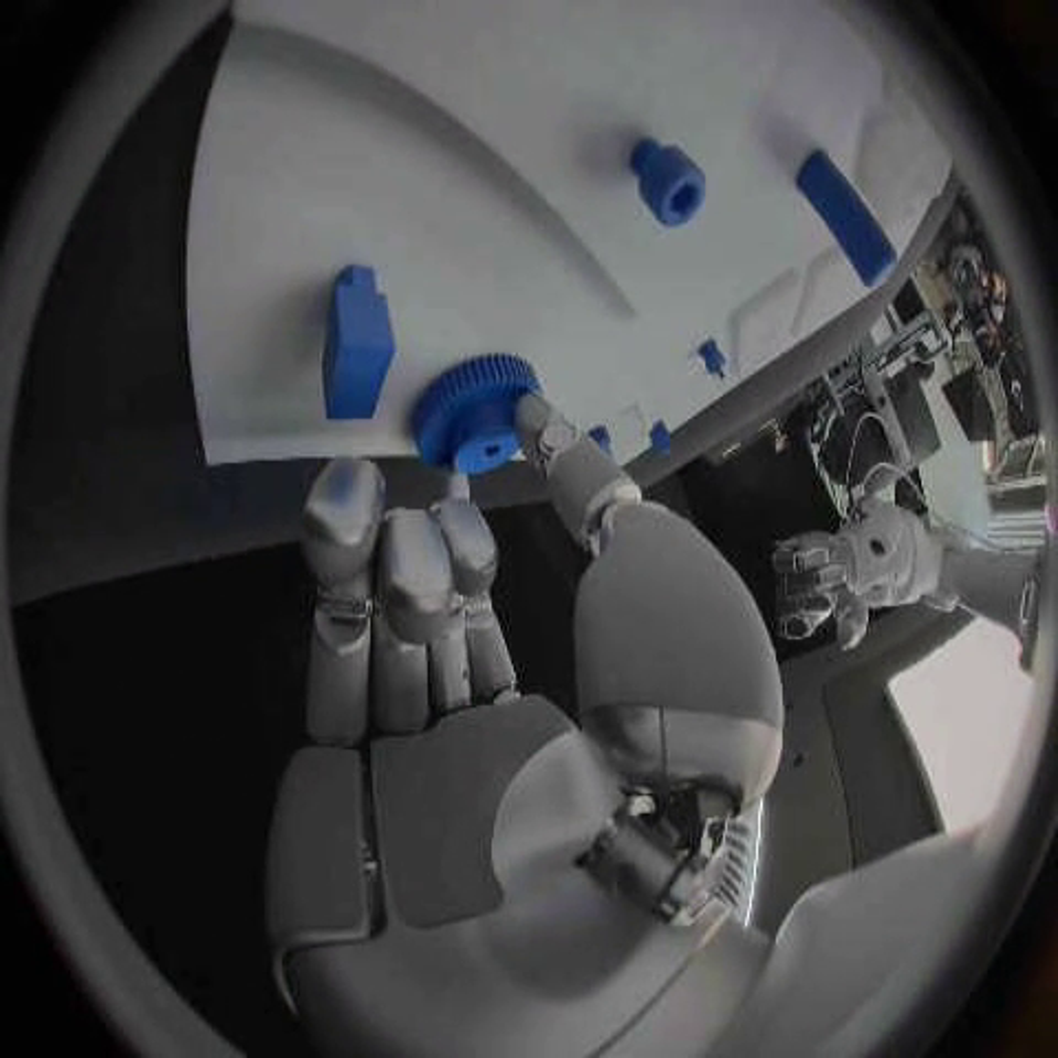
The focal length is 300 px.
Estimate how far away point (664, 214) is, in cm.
4.5
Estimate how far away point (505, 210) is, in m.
0.060
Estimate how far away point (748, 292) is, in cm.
11.8
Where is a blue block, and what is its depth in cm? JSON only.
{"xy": [358, 353], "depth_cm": 5.1}
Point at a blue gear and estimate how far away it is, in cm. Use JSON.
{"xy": [463, 419], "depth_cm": 11.2}
